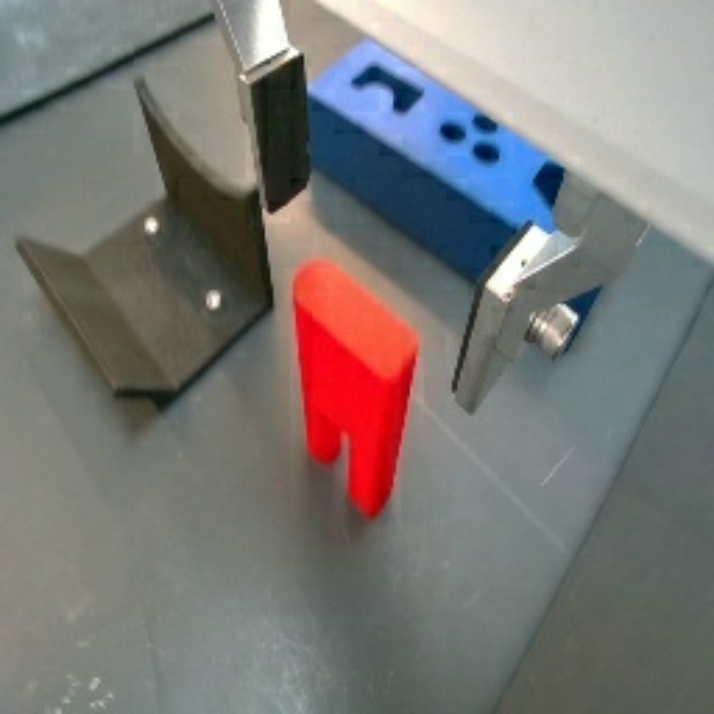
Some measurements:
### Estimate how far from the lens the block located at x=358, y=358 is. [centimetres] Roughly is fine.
16

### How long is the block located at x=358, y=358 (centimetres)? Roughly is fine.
10

